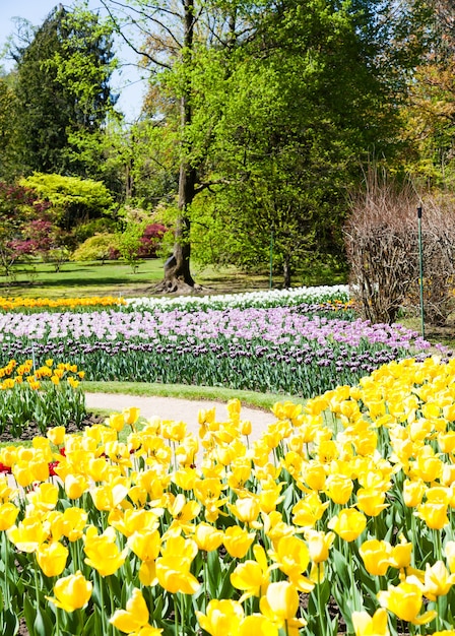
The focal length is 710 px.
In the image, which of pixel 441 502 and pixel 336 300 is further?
pixel 336 300

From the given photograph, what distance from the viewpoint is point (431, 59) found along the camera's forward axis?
2509 centimetres

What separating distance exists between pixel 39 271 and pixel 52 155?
8.71 metres

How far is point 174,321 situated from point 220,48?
11302 mm

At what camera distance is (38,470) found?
2551mm

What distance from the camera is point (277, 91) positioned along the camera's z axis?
16125 millimetres

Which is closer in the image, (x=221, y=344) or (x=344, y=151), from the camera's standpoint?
(x=221, y=344)

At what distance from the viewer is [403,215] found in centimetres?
1098

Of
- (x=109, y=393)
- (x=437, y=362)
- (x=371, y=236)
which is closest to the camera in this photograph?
(x=437, y=362)

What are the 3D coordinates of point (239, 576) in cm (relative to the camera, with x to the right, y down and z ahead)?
(3, 58, 160)

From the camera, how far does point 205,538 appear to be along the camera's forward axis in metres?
1.88

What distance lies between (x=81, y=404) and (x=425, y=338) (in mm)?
6051

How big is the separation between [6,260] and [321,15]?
10.9 m

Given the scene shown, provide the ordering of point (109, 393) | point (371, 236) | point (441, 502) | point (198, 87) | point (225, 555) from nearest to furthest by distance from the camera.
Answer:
1. point (441, 502)
2. point (225, 555)
3. point (109, 393)
4. point (371, 236)
5. point (198, 87)

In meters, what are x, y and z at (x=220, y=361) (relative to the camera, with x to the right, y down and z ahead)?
(-0.08, 0.49, 8.13)

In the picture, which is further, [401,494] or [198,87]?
[198,87]

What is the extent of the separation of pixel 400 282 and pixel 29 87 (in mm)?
30154

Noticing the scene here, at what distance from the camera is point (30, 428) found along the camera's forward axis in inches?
254

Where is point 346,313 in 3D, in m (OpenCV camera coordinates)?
(1.95, -0.07, 11.59)

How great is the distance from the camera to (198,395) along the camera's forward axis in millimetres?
7527

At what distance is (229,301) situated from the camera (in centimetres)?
1341

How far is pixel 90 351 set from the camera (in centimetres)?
865

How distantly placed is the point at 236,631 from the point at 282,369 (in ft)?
20.4
